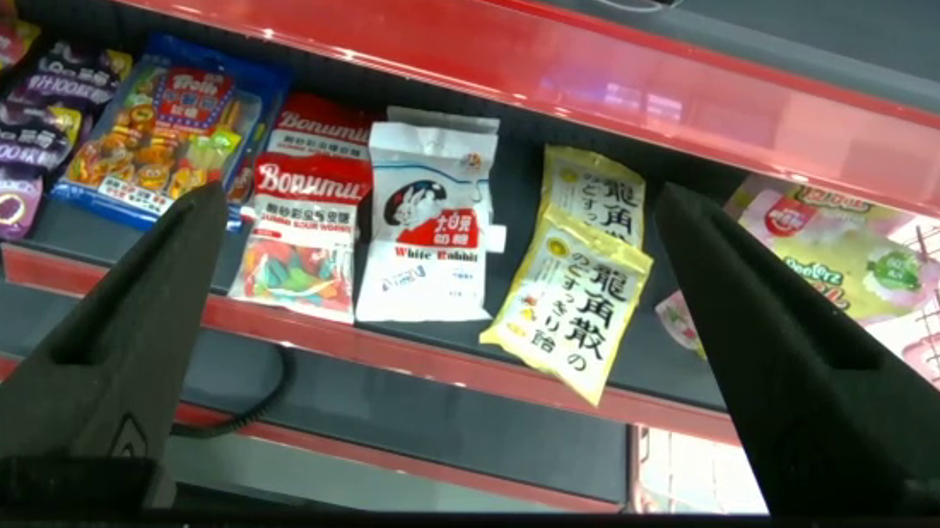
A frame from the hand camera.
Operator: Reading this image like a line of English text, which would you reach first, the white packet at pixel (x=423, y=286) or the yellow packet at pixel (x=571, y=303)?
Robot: the white packet
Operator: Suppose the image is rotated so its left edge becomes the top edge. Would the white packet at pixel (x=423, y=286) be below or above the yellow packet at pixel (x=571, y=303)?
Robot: above
